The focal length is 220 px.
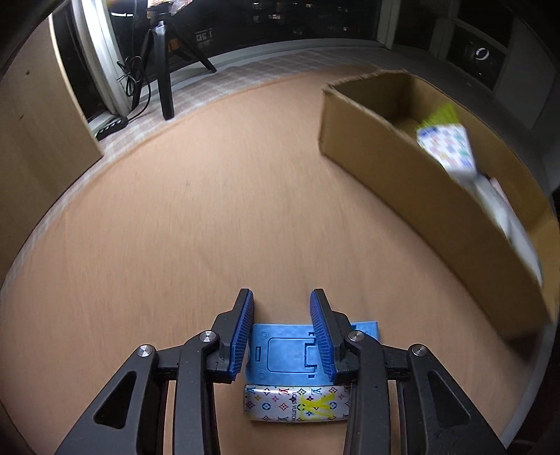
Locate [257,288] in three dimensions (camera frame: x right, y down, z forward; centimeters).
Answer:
(-1.4, 2.8, 12.2)

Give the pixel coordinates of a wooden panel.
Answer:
(39, 123)

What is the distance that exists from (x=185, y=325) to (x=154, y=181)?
5.04 inches

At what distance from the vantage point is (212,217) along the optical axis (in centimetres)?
14.5

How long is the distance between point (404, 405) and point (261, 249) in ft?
0.368

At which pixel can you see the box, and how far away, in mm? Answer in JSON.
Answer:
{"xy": [385, 157], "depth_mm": 119}

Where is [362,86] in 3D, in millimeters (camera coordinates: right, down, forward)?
(72, -135, 146)

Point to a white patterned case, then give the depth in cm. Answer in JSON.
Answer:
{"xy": [296, 403], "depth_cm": 8.0}

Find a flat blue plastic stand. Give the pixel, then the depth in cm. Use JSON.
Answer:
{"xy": [283, 351], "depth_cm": 9.4}

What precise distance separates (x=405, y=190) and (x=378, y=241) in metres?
0.039

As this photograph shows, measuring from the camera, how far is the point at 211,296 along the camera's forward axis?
120mm

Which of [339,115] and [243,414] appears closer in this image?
[243,414]

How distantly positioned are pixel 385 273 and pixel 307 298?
0.053 m

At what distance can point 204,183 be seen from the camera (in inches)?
6.27

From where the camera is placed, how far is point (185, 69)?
11.53 inches

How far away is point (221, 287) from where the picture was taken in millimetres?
122

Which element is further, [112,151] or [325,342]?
[112,151]

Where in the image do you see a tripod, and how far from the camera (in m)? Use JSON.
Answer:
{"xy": [164, 70], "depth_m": 0.194}

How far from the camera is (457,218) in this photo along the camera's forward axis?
0.093 meters

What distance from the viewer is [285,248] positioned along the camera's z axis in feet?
0.437

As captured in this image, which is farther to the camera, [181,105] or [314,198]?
[181,105]

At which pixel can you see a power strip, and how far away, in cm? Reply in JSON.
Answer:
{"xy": [112, 127], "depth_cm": 23.2}

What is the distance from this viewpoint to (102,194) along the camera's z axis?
163 mm
